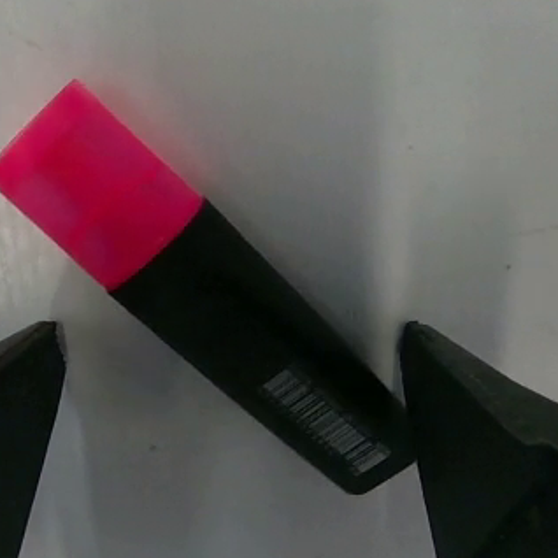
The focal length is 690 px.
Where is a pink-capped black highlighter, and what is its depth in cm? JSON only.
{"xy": [74, 171], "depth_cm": 12.1}
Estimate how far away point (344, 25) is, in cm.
12.7
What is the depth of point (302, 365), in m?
0.137
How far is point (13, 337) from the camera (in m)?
0.130
